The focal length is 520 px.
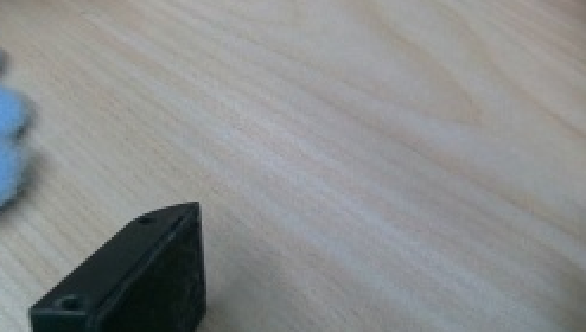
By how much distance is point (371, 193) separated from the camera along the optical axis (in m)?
0.115

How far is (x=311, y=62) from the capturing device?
0.137 metres

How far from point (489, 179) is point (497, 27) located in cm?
4.9

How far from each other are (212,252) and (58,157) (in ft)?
0.151

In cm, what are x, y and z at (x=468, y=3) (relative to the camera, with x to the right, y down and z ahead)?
(5.0, -4.6, 14.4)

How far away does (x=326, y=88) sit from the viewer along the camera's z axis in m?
0.132

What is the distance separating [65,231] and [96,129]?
2.7 cm

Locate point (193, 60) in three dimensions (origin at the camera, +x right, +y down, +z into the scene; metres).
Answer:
(-0.026, -0.028, 0.141)

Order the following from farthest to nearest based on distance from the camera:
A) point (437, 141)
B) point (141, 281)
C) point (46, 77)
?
point (46, 77) → point (437, 141) → point (141, 281)

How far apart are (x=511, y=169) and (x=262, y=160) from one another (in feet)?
0.190

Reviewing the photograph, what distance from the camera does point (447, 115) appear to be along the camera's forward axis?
125 mm

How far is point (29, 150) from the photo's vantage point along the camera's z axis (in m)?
0.130

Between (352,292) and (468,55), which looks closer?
(352,292)

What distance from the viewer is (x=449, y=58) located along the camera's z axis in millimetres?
134

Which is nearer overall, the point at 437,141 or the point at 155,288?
the point at 155,288

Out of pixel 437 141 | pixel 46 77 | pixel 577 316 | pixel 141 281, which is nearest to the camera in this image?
pixel 141 281

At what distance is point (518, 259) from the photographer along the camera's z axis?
0.103m

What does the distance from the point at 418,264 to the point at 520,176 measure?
33 millimetres

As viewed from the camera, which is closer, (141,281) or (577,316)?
(141,281)

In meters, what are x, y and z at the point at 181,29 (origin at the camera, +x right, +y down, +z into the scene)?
(-0.030, -0.037, 0.147)

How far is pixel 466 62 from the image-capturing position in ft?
0.435

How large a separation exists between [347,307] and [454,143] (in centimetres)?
4.7

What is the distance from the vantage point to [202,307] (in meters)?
0.103
